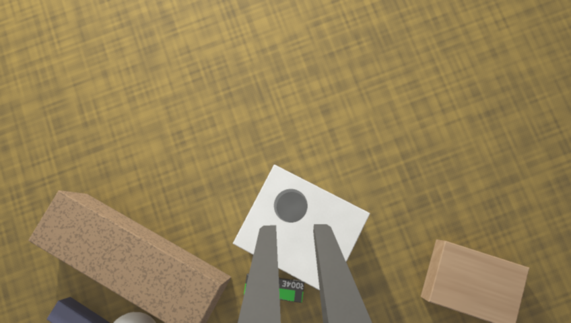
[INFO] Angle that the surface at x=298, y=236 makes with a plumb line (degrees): 90°
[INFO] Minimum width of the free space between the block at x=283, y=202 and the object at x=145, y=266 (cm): 4 centimeters
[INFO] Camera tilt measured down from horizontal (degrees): 82°
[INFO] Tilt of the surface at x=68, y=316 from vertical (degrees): 90°
